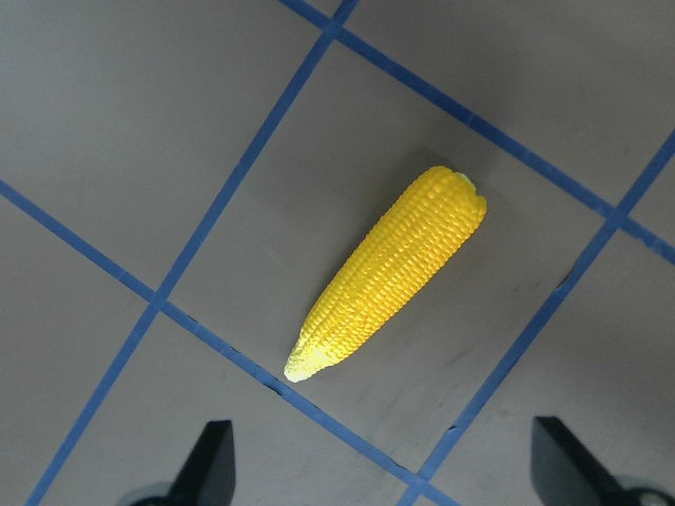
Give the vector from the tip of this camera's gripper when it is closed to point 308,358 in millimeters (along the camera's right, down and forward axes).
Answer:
(-35, 14, 171)

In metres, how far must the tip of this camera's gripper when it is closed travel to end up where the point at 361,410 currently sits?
0.21

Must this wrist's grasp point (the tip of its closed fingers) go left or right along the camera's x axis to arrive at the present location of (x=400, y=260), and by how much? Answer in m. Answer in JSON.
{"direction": "right", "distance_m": 0.025}

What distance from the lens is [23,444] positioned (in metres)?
0.39

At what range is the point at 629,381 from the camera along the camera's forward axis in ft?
1.12

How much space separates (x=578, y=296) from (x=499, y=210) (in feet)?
0.27

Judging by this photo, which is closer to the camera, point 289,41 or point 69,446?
point 289,41

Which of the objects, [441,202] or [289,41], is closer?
[441,202]

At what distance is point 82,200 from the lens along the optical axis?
0.37 meters

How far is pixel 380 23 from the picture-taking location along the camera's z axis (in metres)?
0.34

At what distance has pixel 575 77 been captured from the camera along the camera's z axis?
330 mm

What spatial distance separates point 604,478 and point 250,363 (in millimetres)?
290

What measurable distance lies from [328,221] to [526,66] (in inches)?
6.82

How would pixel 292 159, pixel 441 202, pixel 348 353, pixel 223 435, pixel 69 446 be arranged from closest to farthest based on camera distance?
pixel 223 435
pixel 441 202
pixel 348 353
pixel 292 159
pixel 69 446

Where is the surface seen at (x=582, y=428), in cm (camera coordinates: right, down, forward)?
(17.1, 12.5, 34.6)

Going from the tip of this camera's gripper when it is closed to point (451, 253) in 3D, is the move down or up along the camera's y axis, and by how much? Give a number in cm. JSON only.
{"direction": "up", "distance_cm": 5.8}

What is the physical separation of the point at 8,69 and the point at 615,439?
1.728 feet

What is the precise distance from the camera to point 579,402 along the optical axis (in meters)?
0.34

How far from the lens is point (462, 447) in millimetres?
356

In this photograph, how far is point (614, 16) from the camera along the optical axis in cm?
32.5

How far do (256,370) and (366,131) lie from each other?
0.640ft

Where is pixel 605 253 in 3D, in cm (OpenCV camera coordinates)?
(18.2, 0.1, 33.6)

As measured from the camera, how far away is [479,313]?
13.71 inches

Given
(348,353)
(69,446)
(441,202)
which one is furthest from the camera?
(69,446)

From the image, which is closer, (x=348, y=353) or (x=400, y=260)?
(x=400, y=260)

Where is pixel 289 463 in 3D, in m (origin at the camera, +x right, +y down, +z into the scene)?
(-0.040, 0.161, 0.371)

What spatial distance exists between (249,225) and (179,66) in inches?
4.99
